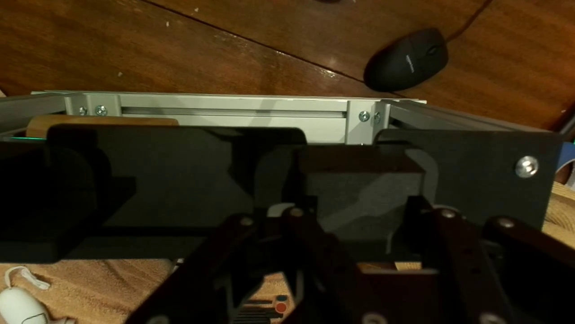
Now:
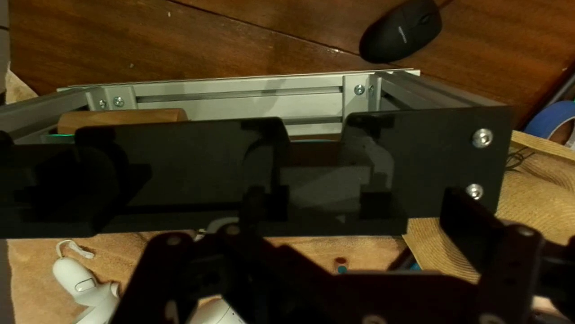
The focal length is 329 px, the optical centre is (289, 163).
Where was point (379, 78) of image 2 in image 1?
[387, 105]
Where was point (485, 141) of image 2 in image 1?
[530, 170]
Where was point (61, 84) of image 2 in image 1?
[37, 88]
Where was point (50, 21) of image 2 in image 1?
[34, 20]
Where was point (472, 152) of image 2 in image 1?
[515, 182]
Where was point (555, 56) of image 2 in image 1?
[554, 98]
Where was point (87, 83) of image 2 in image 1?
[68, 89]
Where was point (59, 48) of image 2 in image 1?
[40, 50]
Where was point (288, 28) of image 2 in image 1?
[292, 48]
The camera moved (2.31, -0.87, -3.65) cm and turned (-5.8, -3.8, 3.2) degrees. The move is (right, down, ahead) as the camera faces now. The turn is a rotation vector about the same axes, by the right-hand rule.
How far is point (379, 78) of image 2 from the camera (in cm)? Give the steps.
Match in image 1: (387, 105)
Lens distortion: small
With the camera's turn undone = (387, 105) rotated by (5.8, 3.8, -3.2) degrees = (409, 62)
Shift in x = 409 − 379 = 30 px
Pixels from centre = 409 − 289 = 120 px
Depth = (focal length × move right − pixels from centre × move ahead) / shift = (329 × 2.31 − 120 × (-3.65)) / 30 = (759.99 − (-438)) / 30 = 1197.99 / 30 = 39.9 cm
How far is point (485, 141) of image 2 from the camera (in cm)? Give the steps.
Match in image 1: (530, 170)
Lens distortion: small
With the camera's turn undone = (530, 170) rotated by (5.8, 3.8, -3.2) degrees = (566, 121)
Shift in x = 566 − 485 = 81 px
Pixels from centre = 566 − 289 = 277 px
Depth = (focal length × move right − pixels from centre × move ahead) / shift = (329 × 2.31 − 277 × (-3.65)) / 81 = (759.99 − (-1011.05)) / 81 = 1771.04 / 81 = 21.9 cm
